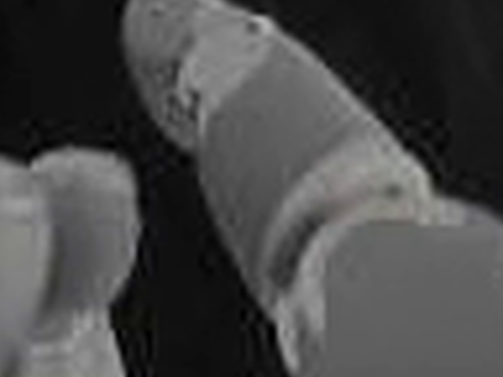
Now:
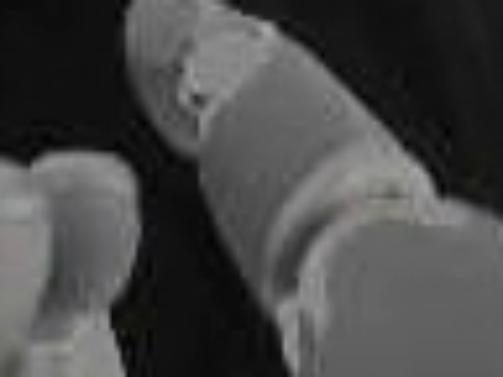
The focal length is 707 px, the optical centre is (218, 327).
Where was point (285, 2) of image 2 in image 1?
[285, 4]
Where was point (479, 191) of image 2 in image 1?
[477, 191]
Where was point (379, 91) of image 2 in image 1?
[377, 98]
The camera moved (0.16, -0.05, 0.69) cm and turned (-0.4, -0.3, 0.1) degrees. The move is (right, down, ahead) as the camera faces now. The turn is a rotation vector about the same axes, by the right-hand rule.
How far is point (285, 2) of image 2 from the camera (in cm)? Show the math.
Match in image 1: (285, 4)
Lens distortion: too large to triangulate
Depth by eye: about 84.0 cm
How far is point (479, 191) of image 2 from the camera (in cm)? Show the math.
Match in image 1: (477, 191)
Lens distortion: too large to triangulate
Depth by eye: about 88.8 cm
